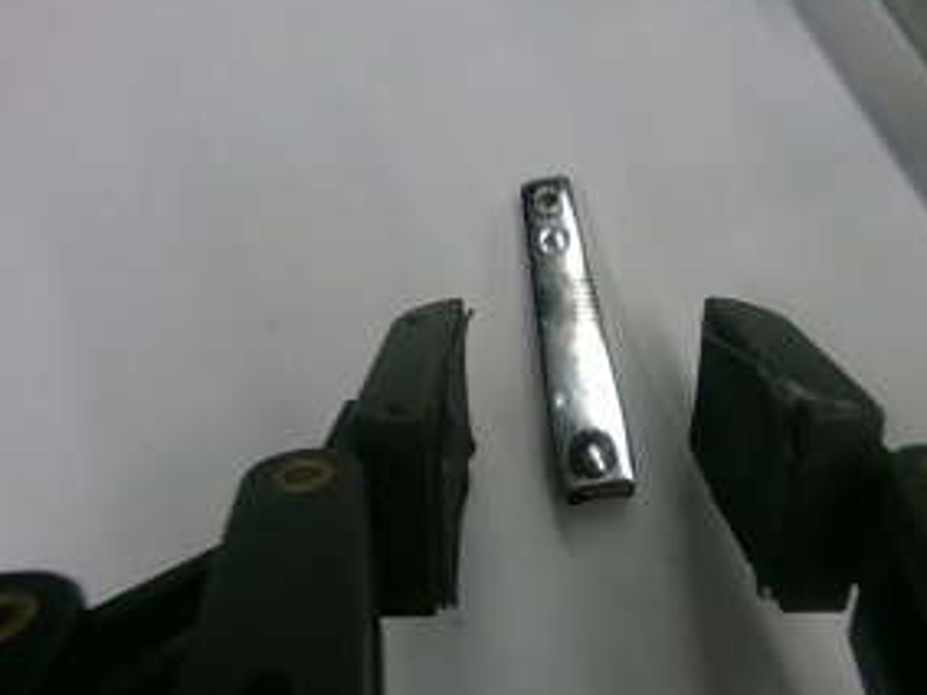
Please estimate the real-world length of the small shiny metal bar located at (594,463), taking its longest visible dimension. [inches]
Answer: 2.2 in
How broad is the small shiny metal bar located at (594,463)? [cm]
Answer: 1.0 cm
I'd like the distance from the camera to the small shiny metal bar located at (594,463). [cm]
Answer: 11.0 cm
